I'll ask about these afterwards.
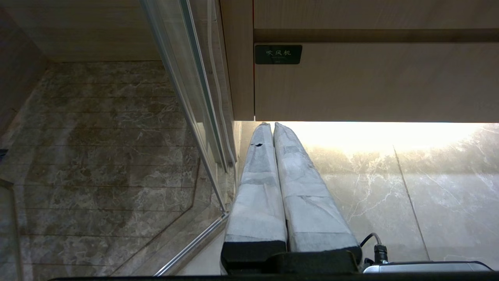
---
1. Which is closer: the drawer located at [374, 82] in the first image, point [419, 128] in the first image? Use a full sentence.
For the drawer located at [374, 82] in the first image versus point [419, 128] in the first image, closer to the camera is the drawer located at [374, 82] in the first image.
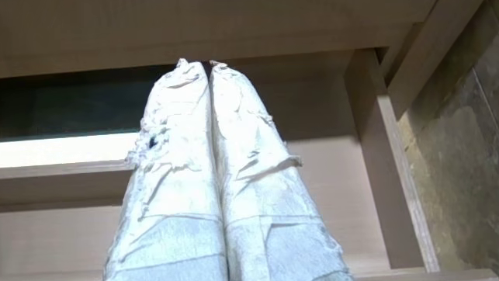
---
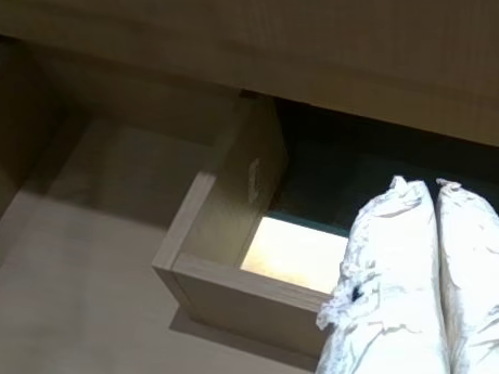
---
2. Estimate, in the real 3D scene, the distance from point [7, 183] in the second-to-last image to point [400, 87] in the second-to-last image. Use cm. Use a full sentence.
The real-world distance between point [7, 183] in the second-to-last image and point [400, 87] in the second-to-last image is approximately 60.5 cm.
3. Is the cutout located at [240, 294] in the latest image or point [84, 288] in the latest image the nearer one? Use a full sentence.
Looking at the cutout located at [240, 294] in the latest image and point [84, 288] in the latest image, the camera sits closer to the cutout located at [240, 294] in the latest image.
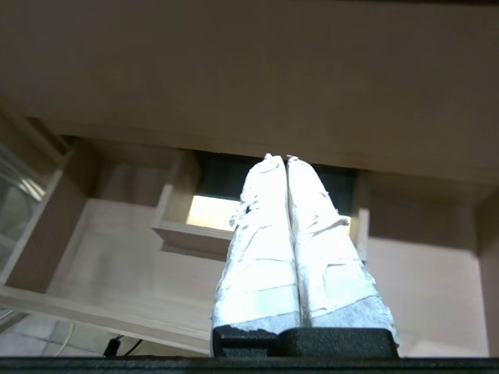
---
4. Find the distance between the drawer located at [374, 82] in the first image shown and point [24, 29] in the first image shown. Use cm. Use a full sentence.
Going straight from the drawer located at [374, 82] in the first image shown to point [24, 29] in the first image shown covers 123.8 cm.
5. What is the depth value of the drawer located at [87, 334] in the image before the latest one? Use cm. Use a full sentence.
The photo places the drawer located at [87, 334] in the image before the latest one at a depth of 66.9 cm.
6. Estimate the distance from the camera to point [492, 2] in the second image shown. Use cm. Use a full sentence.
The distance from the camera to point [492, 2] in the second image shown is 67.6 cm.
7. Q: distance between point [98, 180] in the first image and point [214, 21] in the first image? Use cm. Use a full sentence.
The straight-line distance between point [98, 180] in the first image and point [214, 21] in the first image is 64.1 cm.
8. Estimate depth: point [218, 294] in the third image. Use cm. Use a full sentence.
The distance from the camera to point [218, 294] in the third image is 56.3 cm.
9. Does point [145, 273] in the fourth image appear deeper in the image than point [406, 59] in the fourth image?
Yes
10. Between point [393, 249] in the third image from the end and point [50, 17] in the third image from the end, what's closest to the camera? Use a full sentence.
In the comparison between point [393, 249] in the third image from the end and point [50, 17] in the third image from the end, the closer to the camera is point [50, 17] in the third image from the end.
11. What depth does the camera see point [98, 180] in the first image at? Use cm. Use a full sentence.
Point [98, 180] in the first image is at a depth of 78.8 cm.
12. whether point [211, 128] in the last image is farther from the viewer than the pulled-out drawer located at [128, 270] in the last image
No
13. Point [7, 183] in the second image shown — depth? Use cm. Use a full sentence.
Relative to the camera, point [7, 183] in the second image shown sits at a depth of 66.1 cm.
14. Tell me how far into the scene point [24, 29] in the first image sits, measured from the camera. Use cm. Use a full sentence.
The depth of point [24, 29] in the first image is 96.3 cm.
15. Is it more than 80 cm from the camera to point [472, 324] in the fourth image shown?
No
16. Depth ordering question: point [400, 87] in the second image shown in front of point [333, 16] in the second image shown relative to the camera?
No
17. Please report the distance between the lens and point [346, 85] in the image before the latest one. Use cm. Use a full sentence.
Point [346, 85] in the image before the latest one lies at roughly 51.5 cm from the camera.
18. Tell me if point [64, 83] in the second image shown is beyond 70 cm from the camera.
Yes
